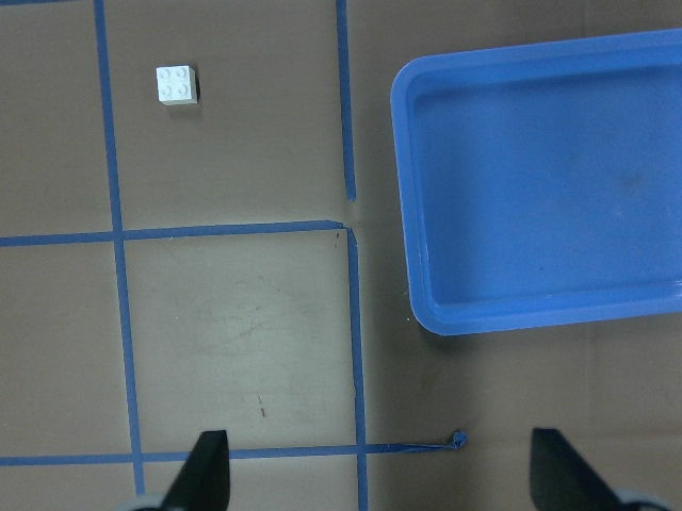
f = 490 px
Give a pixel on the tray, and its distance along the optical axis in inches. (407, 213), 18.6 inches
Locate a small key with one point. I can't answer that: there isn't a small key in the photo.
Find the depth of pixel (410, 273). Answer in inches. About 18.8 inches from the camera.
